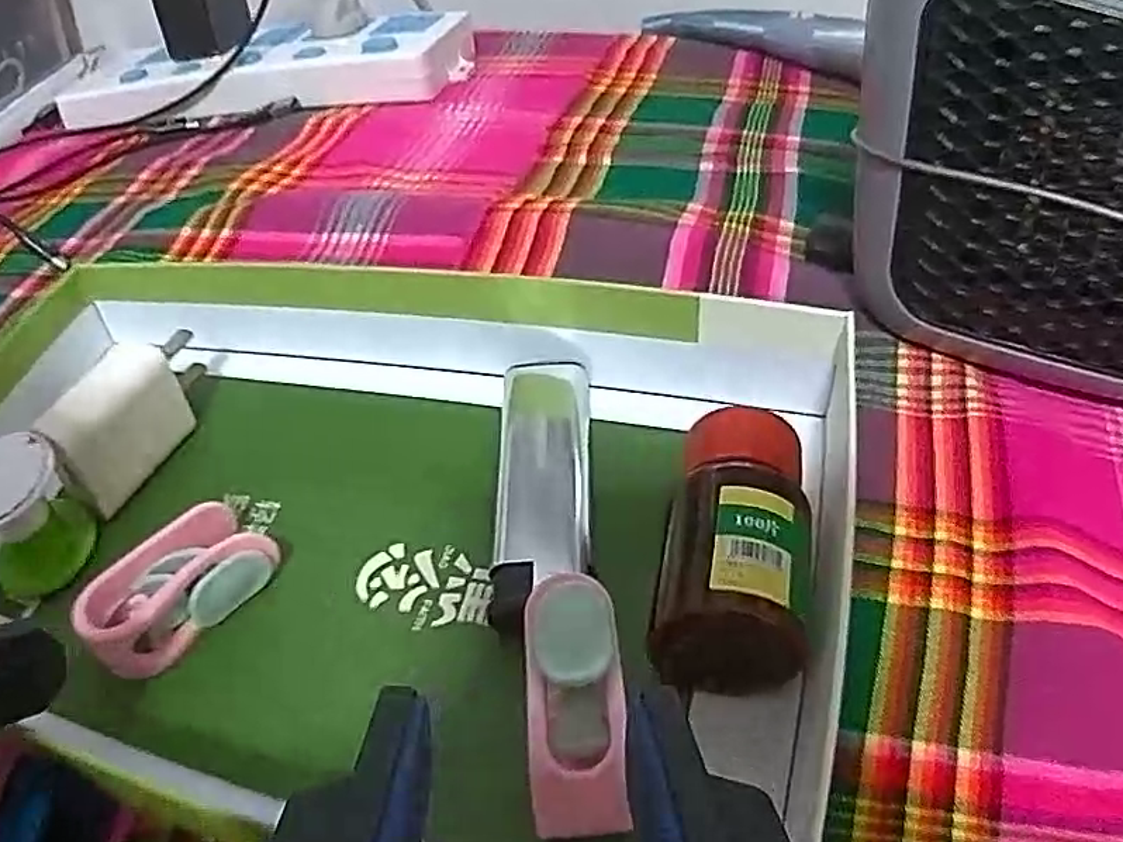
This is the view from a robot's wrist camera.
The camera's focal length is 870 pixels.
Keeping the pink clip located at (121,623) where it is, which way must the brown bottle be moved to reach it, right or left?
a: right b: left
b

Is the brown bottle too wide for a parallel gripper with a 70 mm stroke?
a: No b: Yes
a

